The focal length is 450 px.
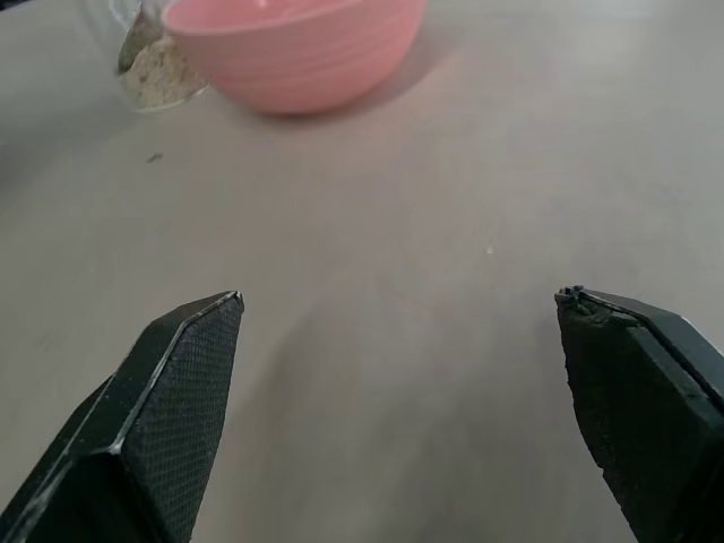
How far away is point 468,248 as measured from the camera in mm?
143

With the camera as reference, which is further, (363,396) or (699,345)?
(363,396)

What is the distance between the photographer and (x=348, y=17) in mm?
170

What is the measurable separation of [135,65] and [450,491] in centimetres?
28.4

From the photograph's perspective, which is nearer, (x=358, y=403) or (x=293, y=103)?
(x=358, y=403)

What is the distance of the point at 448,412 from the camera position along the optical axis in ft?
0.357

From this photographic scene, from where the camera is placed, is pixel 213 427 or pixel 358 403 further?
pixel 358 403

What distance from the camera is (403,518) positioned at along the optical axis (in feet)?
0.313

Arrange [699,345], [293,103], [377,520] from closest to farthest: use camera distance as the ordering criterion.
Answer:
1. [699,345]
2. [377,520]
3. [293,103]

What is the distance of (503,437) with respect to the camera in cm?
10.1

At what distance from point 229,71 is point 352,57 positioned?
0.052 meters

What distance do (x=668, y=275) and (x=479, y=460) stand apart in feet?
0.251

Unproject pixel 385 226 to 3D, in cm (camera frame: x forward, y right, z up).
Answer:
(15.7, 1.0, 1.5)

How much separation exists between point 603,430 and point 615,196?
0.317ft

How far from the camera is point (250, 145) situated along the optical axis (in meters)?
0.209

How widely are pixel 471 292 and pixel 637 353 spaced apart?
2.50 inches

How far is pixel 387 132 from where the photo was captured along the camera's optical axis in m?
0.197

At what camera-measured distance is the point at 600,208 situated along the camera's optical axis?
14.5cm

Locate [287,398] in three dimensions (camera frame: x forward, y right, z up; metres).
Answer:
(0.117, -0.018, -0.034)

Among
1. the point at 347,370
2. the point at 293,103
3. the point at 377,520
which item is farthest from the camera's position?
the point at 293,103

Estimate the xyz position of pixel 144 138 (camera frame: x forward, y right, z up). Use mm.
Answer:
(245, -118, 73)

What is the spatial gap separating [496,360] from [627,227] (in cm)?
6.4

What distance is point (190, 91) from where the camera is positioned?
0.268m
